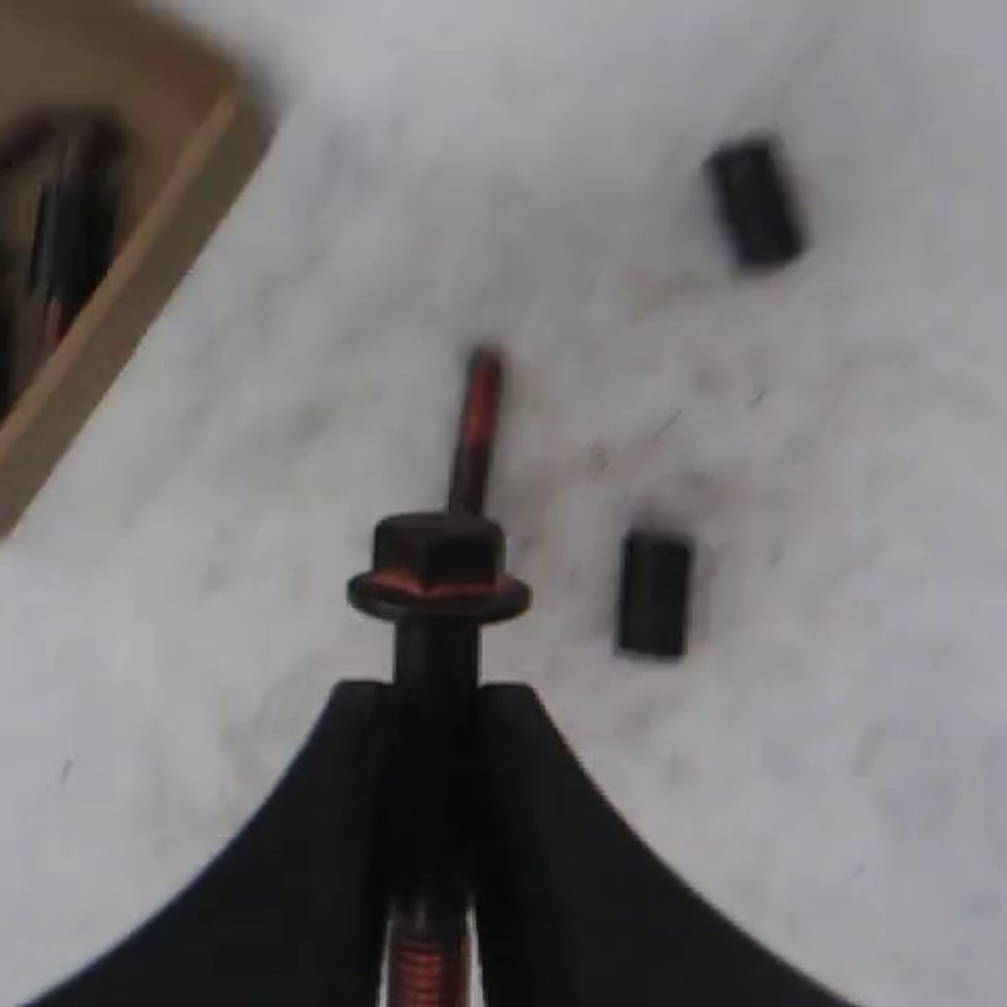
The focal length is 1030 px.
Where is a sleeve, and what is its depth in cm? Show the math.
Pixel: (651, 594)
Endpoints: (649, 654), (659, 531)
Span in pixels = √((659 - 649)² + (654 - 531)²) = 123 px
Physical span ≈ 3.2 cm
Distance = focal length · physical span / span in pixels = 1030 · 3.2 / 123 = 26.8 cm
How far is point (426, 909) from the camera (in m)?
0.107
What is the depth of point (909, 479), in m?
0.280
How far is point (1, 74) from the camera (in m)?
0.303
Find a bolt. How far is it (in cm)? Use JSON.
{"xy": [441, 571], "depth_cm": 11.1}
